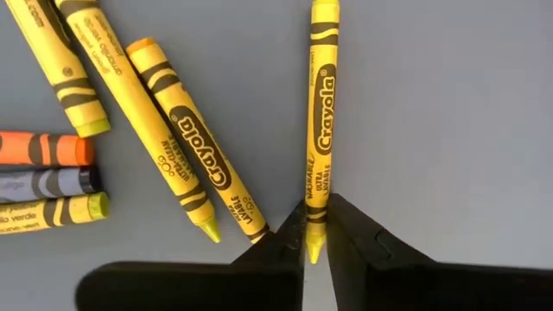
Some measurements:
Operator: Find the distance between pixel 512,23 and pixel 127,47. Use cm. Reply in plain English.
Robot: Measured point to point, pixel 512,23 and pixel 127,47 are 14.3 cm apart.
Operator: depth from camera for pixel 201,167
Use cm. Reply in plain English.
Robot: The range from the camera to pixel 201,167 is 8.8 cm.
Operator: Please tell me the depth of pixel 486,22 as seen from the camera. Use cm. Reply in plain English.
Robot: The depth of pixel 486,22 is 10.9 cm.
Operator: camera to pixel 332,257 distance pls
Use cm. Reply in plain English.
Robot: Measured from the camera, pixel 332,257 is 7.9 cm away.
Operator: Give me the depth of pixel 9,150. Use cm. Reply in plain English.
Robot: The distance between the lens and pixel 9,150 is 7.2 cm.
